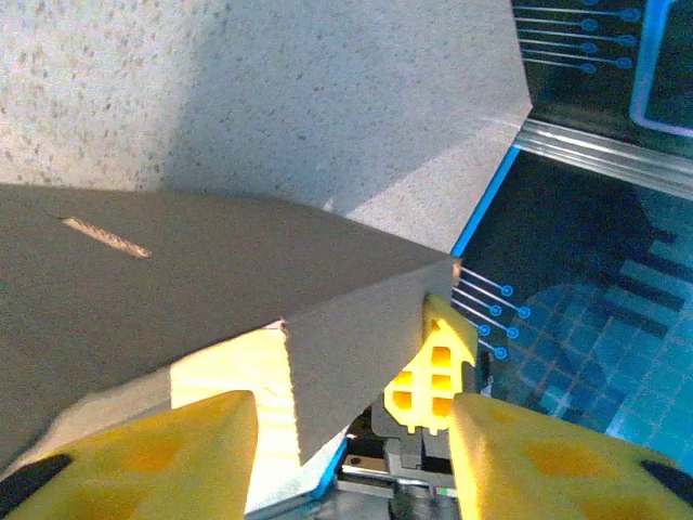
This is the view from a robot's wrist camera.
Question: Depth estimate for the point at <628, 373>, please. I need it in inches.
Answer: ~22.5 inches.

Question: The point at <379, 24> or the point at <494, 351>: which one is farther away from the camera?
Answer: The point at <494, 351>.

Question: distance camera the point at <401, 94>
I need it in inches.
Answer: ~16.0 inches.

